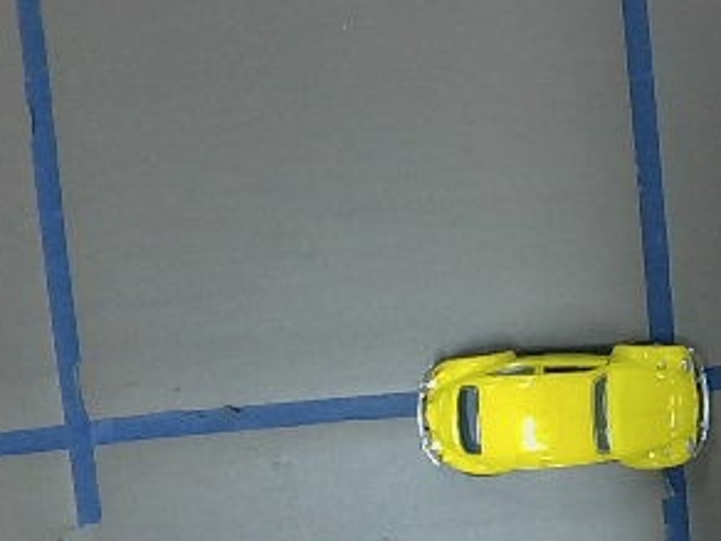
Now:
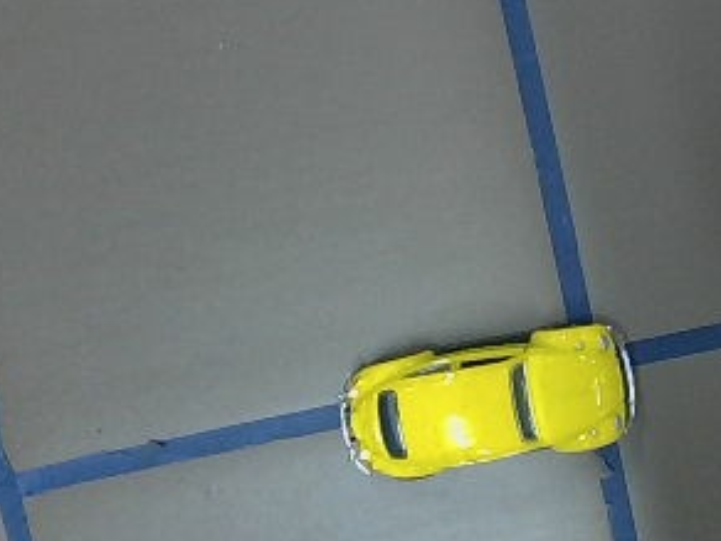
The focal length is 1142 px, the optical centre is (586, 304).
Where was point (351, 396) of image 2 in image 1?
[431, 387]
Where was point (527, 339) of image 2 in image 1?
[608, 352]
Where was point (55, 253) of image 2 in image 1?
[156, 210]
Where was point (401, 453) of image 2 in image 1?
[475, 449]
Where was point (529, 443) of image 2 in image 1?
[601, 454]
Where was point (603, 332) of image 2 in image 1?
[685, 354]
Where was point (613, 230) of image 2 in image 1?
[706, 255]
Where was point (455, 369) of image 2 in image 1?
[538, 373]
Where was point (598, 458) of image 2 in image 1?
[663, 477]
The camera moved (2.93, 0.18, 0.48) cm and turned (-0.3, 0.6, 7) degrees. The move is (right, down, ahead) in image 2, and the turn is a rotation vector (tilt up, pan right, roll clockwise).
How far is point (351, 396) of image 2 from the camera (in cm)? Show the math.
Same point in image 1: (431, 387)
Lens distortion: small
Without the rotation = (431, 387) rotated by (0.3, -0.6, -7) degrees = (430, 400)
Parallax in x = 430 − 351 = 79 px
Pixels from centre = 430 − 586 = -156 px
Depth = (focal length × move right − pixels from centre × move ahead) ÷ parallax = (1142 × 2.93 − (-156) × 0.48) ÷ 79 = (3346.06 − (-74.88)) ÷ 79 = 3420.94 ÷ 79 = 43.3 cm
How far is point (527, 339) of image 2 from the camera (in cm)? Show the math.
Same point in image 1: (608, 352)
Lens distortion: small
Without the rotation = (608, 352) rotated by (0.3, -0.6, -7) degrees = (601, 344)
Parallax in x = 601 − 527 = 74 px
Pixels from centre = 601 − 586 = 15 px
Depth = (focal length × move right − pixels from centre × move ahead) ÷ parallax = (1142 × 2.93 − 15 × 0.48) ÷ 74 = (3346.06 − 7.2) ÷ 74 = 3338.86 ÷ 74 = 45.1 cm
